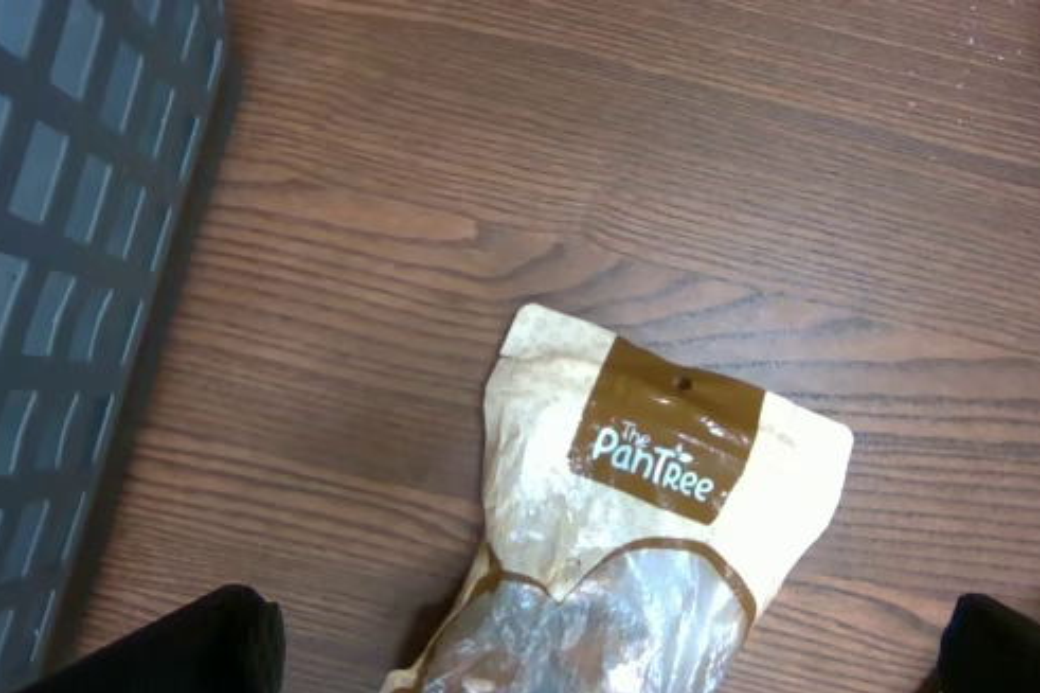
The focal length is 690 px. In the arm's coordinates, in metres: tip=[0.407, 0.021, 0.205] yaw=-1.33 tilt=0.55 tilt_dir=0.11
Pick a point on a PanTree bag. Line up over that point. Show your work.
PanTree bag: pixel (666, 473)
Spot straight below the gripper: (560, 509)
Error right in the image ≈ 0.042 m
Error up in the image ≈ 0.014 m
Image right, in the arm's axes = (cos(yaw), sin(yaw)) = (cos(-1.33), sin(-1.33)) = (0.238, -0.971)
Image up, in the arm's axes = (-sin(yaw), cos(yaw)) = (0.971, 0.238)
Move = error right · image right + error up · image up = 0.042 · (0.238, -0.971) + 0.014 · (0.971, 0.238) = (0.024, -0.037) m
New position = tip + move = (0.407, 0.021) + (0.024, -0.037) = (0.431, -0.016) m
Distance to move = √(0.024² + (-0.037)²) = 0.044 m
Lined up to begin with (within 0.02 m)? 0.044 ≥ 0.02, so no
